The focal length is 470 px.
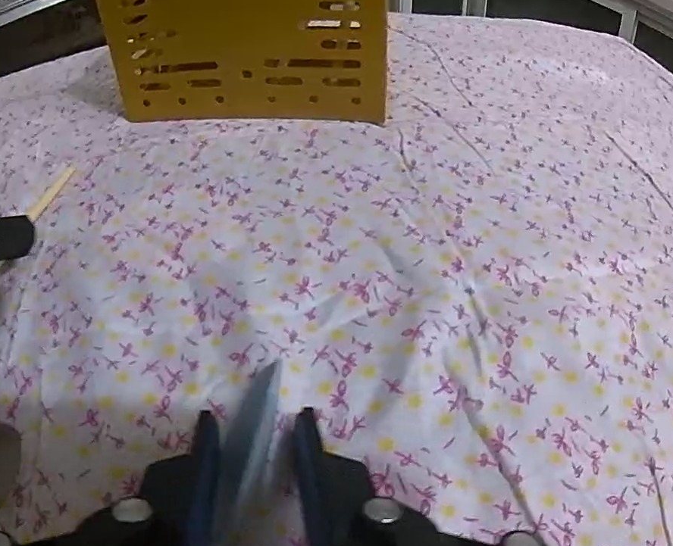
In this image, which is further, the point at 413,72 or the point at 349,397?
the point at 413,72

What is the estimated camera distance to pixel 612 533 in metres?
0.10

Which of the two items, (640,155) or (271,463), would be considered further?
(640,155)

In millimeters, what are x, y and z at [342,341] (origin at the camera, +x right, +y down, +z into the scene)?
(2, 21, 145)

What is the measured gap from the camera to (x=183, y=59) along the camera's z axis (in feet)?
0.73

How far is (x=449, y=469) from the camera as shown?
0.12 m

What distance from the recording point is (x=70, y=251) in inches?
6.75

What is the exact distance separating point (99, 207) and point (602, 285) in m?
0.22

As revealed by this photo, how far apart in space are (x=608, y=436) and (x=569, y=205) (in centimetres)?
11.2

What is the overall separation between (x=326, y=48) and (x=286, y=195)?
0.281 ft

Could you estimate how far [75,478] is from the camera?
0.353 ft

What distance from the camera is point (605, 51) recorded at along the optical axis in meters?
0.37

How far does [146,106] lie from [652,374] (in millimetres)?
280

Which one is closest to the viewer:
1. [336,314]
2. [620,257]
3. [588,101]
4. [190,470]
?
[190,470]

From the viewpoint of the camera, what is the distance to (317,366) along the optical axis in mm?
138

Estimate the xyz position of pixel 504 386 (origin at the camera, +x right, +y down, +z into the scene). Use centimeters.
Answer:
(5.2, 3.3, 13.4)

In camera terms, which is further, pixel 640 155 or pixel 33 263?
pixel 640 155

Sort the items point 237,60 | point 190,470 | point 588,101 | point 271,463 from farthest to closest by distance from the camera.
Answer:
1. point 588,101
2. point 237,60
3. point 271,463
4. point 190,470

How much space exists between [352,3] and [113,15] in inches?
4.95

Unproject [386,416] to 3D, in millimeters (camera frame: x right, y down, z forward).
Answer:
(15, 40, 127)

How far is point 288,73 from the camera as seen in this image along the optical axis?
0.745ft

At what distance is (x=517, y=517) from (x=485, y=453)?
0.02m

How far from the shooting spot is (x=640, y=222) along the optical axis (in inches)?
7.54
